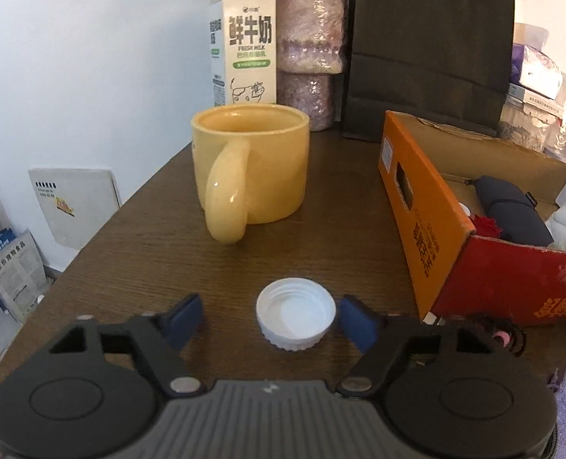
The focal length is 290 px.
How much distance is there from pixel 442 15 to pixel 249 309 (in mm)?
450

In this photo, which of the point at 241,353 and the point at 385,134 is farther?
the point at 385,134

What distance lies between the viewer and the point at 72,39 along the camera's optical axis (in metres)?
0.457

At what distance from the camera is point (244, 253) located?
20.9 cm

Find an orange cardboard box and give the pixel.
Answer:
[419, 209]

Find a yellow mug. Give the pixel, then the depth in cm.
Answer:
(253, 162), 19.7 cm

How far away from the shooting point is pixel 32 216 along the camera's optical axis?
33.83 inches

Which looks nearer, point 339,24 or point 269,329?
point 269,329

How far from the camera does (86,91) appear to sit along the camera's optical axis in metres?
0.541

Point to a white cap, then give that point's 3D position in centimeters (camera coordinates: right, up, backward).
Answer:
(296,313), at (0.7, -4.3, -14.7)

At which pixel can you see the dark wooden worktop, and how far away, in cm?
(149, 248), 20.6 cm

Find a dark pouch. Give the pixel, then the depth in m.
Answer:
(510, 209), 0.225 m

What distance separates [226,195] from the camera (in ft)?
0.548

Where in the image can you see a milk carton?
(243, 43)

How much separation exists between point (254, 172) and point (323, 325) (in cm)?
11.4

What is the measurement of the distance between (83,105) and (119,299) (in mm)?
668

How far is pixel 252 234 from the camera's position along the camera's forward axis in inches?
8.91

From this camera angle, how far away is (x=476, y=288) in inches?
5.03

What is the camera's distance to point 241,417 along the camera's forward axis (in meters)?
0.048

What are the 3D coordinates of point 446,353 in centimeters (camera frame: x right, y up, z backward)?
(4.6, -3.4, -6.7)

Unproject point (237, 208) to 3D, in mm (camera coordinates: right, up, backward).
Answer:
(-27, 12, -172)

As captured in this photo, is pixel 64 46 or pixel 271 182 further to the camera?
pixel 64 46

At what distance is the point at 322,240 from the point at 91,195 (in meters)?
0.786
